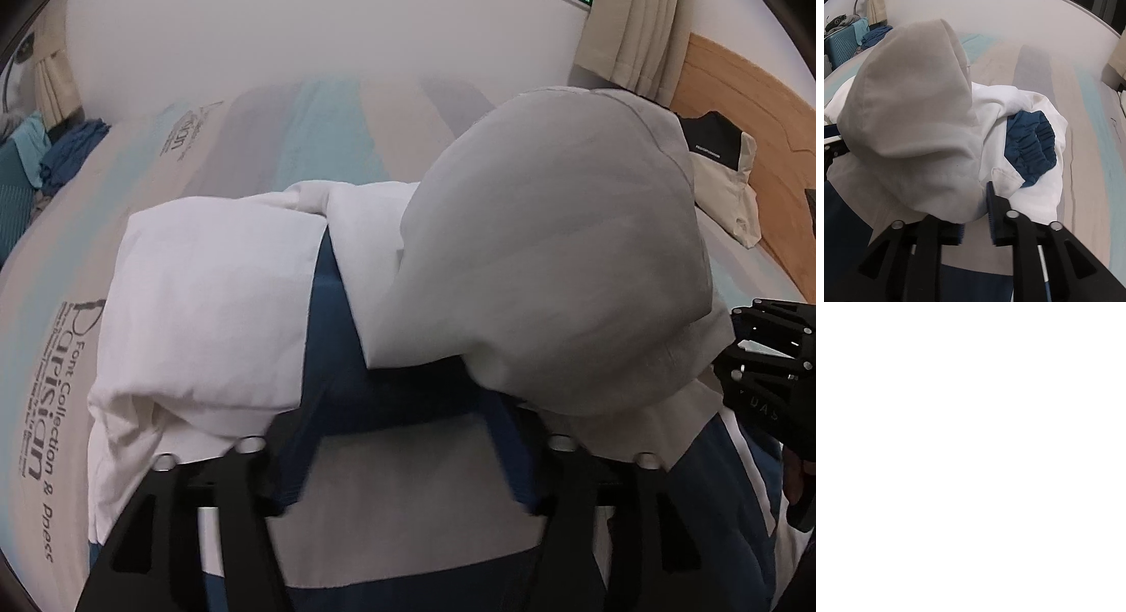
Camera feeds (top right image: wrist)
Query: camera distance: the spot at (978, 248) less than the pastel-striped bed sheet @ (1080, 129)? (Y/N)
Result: Y
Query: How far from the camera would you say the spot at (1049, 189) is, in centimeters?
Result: Its depth is about 14.3 centimeters.
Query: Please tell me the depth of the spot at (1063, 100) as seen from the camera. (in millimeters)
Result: That's 374 millimeters.
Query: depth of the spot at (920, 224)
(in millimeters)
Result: 68 millimeters.
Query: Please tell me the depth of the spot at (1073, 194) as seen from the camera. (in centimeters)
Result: Roughly 20.3 centimeters.
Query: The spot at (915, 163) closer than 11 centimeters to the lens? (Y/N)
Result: Y
